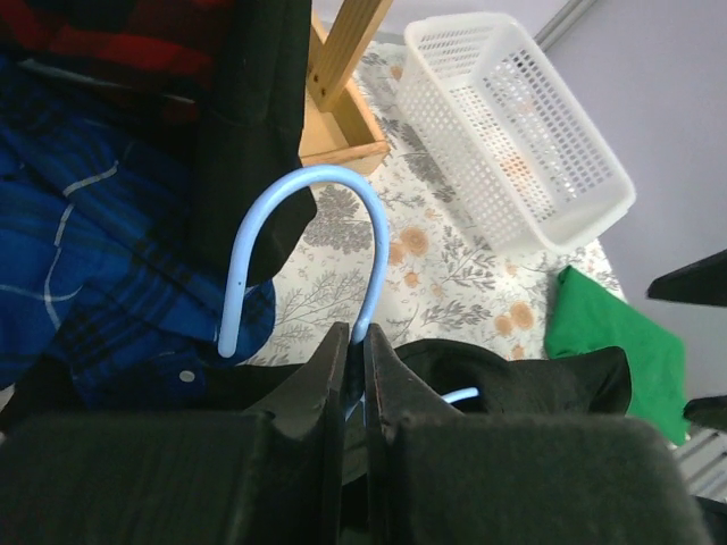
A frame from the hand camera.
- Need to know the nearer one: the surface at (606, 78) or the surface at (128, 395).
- The surface at (128, 395) is closer.
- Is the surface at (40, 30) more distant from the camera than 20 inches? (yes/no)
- No.
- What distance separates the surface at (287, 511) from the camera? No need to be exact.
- Looks like 2 inches.
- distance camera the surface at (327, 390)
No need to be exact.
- Roughly 4 inches.
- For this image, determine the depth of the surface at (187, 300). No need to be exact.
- I'd say 11 inches.
